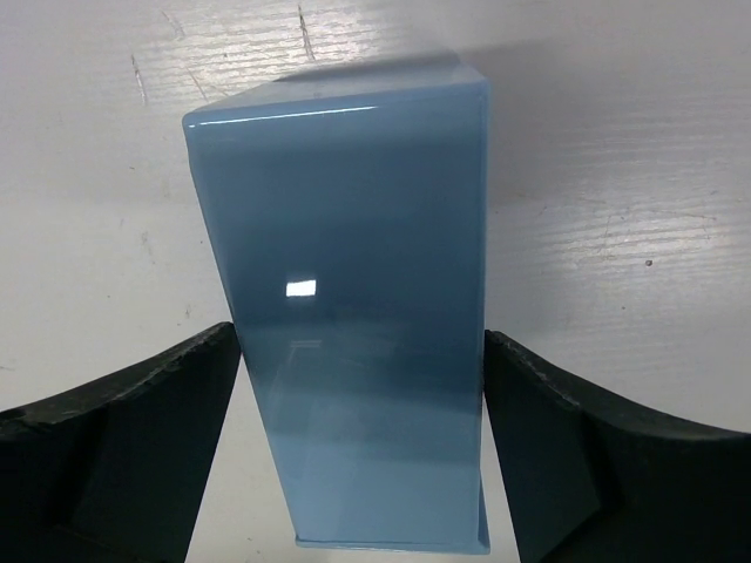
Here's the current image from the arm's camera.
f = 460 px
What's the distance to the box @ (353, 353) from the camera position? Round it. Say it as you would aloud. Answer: Fourteen centimetres
